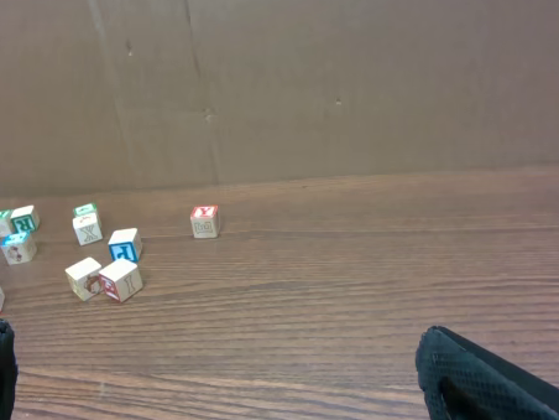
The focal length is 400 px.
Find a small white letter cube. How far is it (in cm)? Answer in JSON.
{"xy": [121, 279], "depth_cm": 41.0}
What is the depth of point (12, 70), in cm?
65.5
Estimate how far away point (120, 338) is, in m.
0.370
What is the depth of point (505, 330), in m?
0.310
